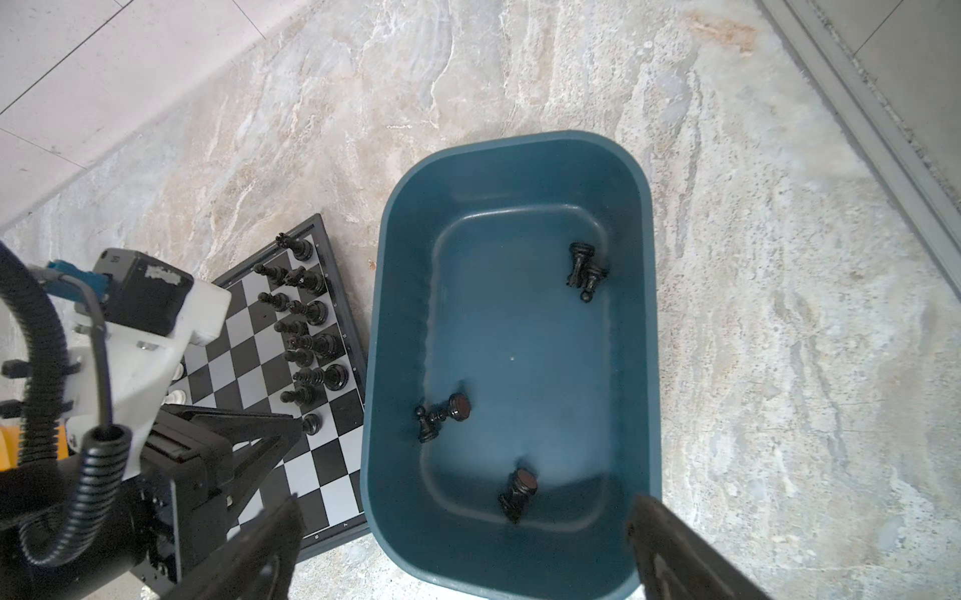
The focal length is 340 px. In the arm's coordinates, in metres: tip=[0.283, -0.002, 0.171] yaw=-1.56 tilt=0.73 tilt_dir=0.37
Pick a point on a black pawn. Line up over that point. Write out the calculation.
Black pawn: pixel (298, 246)
Going straight down, the gripper lands at: (527, 444)
Offset right in the image: about -0.187 m
Offset up in the image: about 0.154 m
Image right, in the arm's axes = (cos(yaw), sin(yaw)) = (cos(-1.56), sin(-1.56)) = (0.011, -1.000)
Image up, in the arm's axes = (-sin(yaw), cos(yaw)) = (1.000, 0.011)
Move = offset right * image right + offset up * image up = -0.187 * (0.011, -1.000) + 0.154 * (1.000, 0.011) = (0.152, 0.189) m
New position = tip + move = (0.283, -0.002) + (0.152, 0.189) = (0.435, 0.187) m
Length of the move = sqrt(0.152^2 + 0.189^2) = 0.243 m
Already lined up (within 0.02 m)? 0.243 >= 0.02, so no
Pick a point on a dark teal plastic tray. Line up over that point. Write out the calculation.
Dark teal plastic tray: pixel (482, 326)
Going straight down, the gripper lands at: (527, 444)
Offset right in the image: about -0.031 m
Offset up in the image: about 0.082 m
Image right, in the arm's axes = (cos(yaw), sin(yaw)) = (cos(-1.56), sin(-1.56)) = (0.011, -1.000)
Image up, in the arm's axes = (-sin(yaw), cos(yaw)) = (1.000, 0.011)
Move = offset right * image right + offset up * image up = -0.031 * (0.011, -1.000) + 0.082 * (1.000, 0.011) = (0.082, 0.032) m
New position = tip + move = (0.283, -0.002) + (0.082, 0.032) = (0.365, 0.030) m
Length of the move = sqrt(0.082^2 + 0.032^2) = 0.088 m
Already lined up (within 0.02 m)? 0.088 >= 0.02, so no
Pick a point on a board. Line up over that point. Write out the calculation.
Board: pixel (238, 373)
Going straight down, the gripper lands at: (527, 444)
Offset right in the image: about -0.257 m
Offset up in the image: about 0.054 m
Image right, in the arm's axes = (cos(yaw), sin(yaw)) = (cos(-1.56), sin(-1.56)) = (0.011, -1.000)
Image up, in the arm's axes = (-sin(yaw), cos(yaw)) = (1.000, 0.011)
Move = offset right * image right + offset up * image up = -0.257 * (0.011, -1.000) + 0.054 * (1.000, 0.011) = (0.051, 0.258) m
New position = tip + move = (0.283, -0.002) + (0.051, 0.258) = (0.334, 0.256) m
Length of the move = sqrt(0.051^2 + 0.258^2) = 0.263 m
Already lined up (within 0.02 m)? 0.263 >= 0.02, so no
